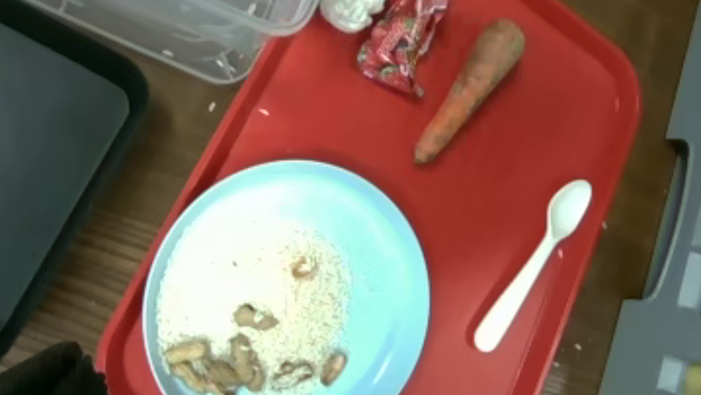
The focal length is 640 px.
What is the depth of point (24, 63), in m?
0.366
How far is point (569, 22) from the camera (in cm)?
52.6
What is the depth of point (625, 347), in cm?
51.7
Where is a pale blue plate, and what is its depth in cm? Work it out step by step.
Pixel: (301, 190)
Edges: (143, 309), (428, 309)
Apparent size = 428 - 143 = 285 px
True size: about 18.3 cm
Distance from the camera = focal length * true size / apparent size = 640 * 18.3 / 285 = 41.1 cm
